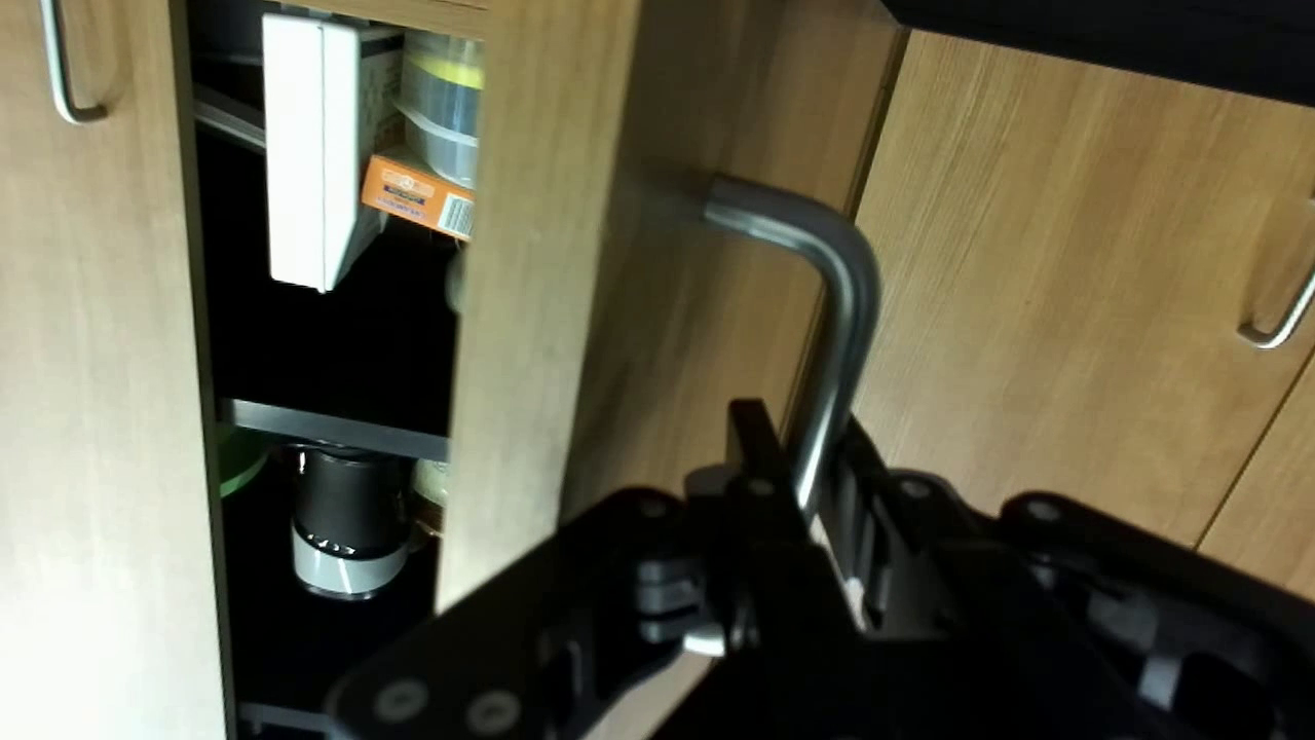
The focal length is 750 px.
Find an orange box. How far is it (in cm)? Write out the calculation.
Position in the image: (416, 193)
Edge pixels: (411, 221), (429, 170)
Size in the image = √((429 − 411)² + (221 − 170)²) = 54 px
Physical size ≈ 4.1 cm
Depth = focal length × physical size / size in the image = 750 × 4.1 / 54 = 56.9 cm
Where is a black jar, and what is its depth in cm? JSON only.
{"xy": [350, 503], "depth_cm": 67.2}
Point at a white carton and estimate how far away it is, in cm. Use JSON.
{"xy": [298, 153], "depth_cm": 54.8}
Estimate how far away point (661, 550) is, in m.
0.11
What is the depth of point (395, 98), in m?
0.61
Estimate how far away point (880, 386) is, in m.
0.57
